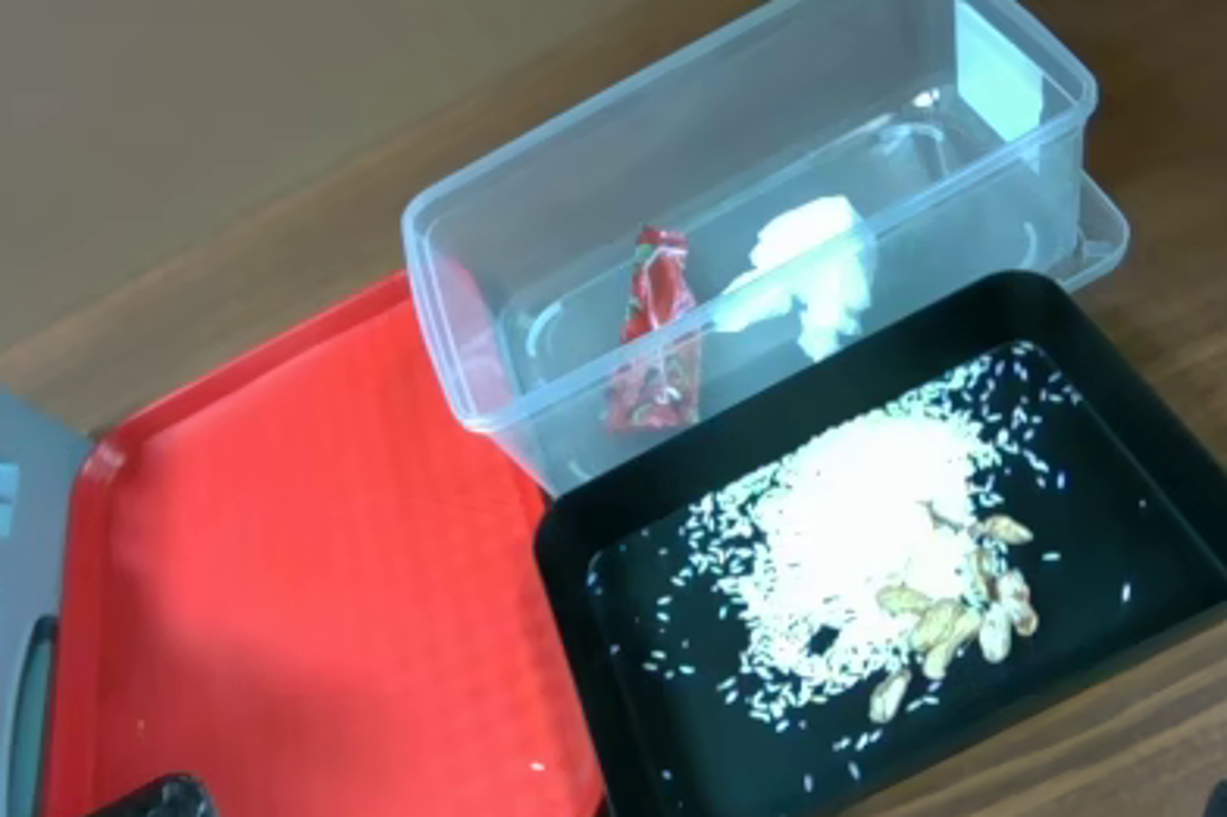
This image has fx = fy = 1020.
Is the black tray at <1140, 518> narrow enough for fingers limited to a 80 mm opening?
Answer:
No.
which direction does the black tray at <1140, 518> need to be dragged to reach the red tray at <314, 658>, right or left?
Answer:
Left.
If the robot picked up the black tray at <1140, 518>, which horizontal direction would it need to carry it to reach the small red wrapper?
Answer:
Left.
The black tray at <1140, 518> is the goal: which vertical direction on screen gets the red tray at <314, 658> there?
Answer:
Up.
